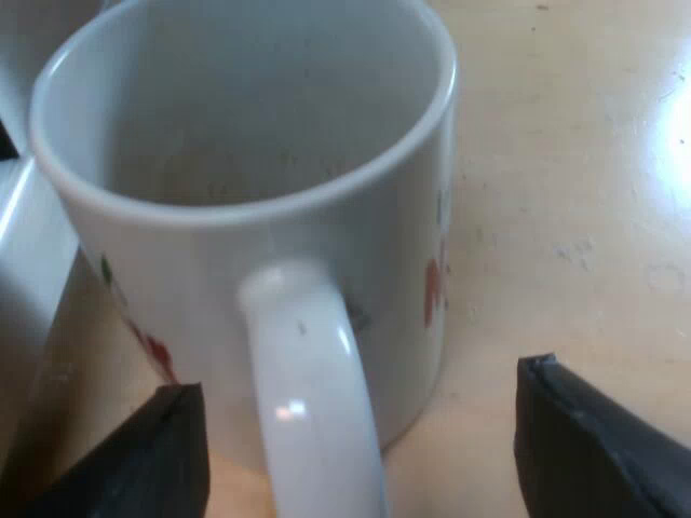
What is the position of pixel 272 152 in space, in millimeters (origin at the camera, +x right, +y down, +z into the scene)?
(-22, -32, 176)

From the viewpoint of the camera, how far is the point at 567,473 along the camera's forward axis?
0.097 meters

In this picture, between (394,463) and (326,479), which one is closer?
(326,479)

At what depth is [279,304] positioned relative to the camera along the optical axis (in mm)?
105

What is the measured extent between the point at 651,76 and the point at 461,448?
0.190 metres

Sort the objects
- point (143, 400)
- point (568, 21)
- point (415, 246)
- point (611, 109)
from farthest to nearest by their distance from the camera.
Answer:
point (568, 21)
point (611, 109)
point (143, 400)
point (415, 246)

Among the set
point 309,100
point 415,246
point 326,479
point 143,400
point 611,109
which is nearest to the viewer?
point 326,479

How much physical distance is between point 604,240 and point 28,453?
7.30 inches

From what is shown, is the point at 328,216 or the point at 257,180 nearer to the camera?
the point at 328,216

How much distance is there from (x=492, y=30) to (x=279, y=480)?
26.6 cm

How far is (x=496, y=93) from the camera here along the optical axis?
0.276 meters

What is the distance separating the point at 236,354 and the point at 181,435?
25mm

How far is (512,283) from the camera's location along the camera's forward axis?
8.27 inches

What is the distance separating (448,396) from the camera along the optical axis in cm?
18.5

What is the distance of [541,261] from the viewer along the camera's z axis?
0.215 metres

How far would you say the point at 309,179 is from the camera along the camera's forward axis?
0.178m

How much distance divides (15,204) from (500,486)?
14.2 cm

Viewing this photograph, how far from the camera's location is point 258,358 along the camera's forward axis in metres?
0.102

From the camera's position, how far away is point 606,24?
1.001 ft

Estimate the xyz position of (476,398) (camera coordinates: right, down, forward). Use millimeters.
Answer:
(34, 36, 184)

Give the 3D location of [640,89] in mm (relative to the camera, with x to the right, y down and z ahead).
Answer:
(116, -74, 272)

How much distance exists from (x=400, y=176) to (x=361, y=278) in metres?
0.020

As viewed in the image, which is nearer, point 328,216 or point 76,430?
point 328,216
